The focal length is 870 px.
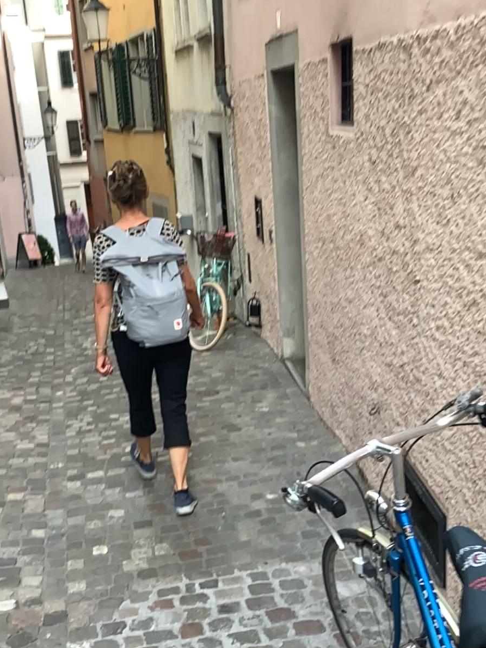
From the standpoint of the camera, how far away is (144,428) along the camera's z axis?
418cm

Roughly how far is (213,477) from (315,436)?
75 cm

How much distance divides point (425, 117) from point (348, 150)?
3.59 feet

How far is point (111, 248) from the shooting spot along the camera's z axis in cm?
379

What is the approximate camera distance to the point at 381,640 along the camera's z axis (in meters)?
2.11

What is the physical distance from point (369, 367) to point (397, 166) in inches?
37.8

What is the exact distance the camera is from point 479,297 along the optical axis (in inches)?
93.5

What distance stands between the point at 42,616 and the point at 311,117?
2.91m

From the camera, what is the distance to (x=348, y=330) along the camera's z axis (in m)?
4.11

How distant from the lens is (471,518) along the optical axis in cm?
261

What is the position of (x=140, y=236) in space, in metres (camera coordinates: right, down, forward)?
(-0.45, -0.38, 3.82)

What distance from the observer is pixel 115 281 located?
3788 millimetres

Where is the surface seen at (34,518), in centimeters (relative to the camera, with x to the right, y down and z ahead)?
(-99, 92, 408)

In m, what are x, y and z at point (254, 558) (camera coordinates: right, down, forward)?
(0.05, 0.95, 3.48)

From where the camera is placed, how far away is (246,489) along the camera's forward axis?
4.24 m

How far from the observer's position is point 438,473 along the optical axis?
9.49 feet

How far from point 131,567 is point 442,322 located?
165 centimetres
